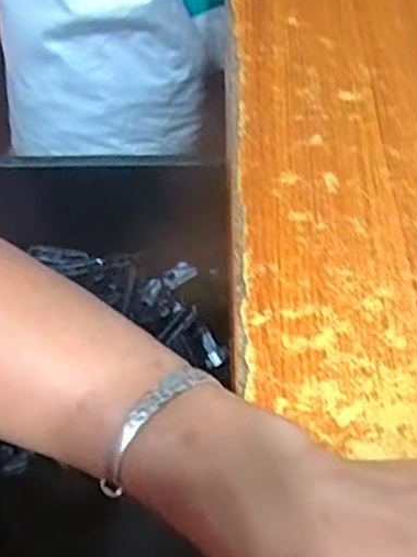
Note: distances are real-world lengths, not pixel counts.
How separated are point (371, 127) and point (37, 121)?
0.58m

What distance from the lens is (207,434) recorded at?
0.695 ft

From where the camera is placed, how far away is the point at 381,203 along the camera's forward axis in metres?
0.34

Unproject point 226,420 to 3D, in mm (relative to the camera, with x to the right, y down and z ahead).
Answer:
(6, 49, 220)

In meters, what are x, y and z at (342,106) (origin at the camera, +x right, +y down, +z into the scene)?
(0.083, -0.106, 0.386)

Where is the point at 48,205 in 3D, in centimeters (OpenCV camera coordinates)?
(-18.9, -8.6, 76.9)

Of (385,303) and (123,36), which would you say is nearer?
(385,303)

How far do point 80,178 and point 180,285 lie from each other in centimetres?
18.2

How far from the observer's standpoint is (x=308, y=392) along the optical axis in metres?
0.28

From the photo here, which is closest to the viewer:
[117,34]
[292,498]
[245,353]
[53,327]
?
[292,498]

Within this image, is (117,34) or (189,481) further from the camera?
(117,34)

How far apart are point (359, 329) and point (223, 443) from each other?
4.44 inches

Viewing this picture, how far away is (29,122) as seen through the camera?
858 millimetres

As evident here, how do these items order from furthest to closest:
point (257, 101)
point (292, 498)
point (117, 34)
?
point (117, 34) → point (257, 101) → point (292, 498)

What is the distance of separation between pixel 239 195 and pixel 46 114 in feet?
1.87

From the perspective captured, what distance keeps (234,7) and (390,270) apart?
231mm

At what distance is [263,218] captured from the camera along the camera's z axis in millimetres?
329

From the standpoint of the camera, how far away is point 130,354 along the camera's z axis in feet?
0.78

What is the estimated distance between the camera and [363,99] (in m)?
0.39

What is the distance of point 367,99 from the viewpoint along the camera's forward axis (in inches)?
15.38

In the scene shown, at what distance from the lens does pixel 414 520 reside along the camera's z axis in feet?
0.61

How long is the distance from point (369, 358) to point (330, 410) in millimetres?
33

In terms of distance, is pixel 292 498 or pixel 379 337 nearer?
pixel 292 498
